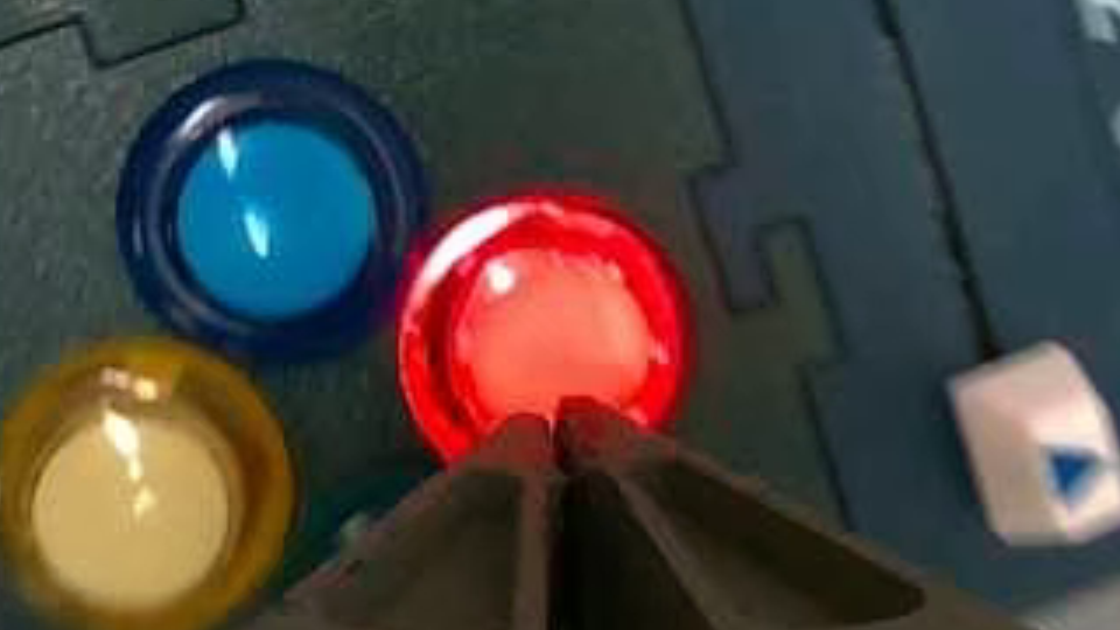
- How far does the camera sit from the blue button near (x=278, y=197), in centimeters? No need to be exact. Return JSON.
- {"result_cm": 15}
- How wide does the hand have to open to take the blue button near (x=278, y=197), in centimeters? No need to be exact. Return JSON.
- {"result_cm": 2}
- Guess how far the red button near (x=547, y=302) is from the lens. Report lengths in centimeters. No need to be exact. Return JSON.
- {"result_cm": 16}
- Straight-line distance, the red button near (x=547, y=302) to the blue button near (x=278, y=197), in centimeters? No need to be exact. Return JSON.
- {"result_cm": 3}
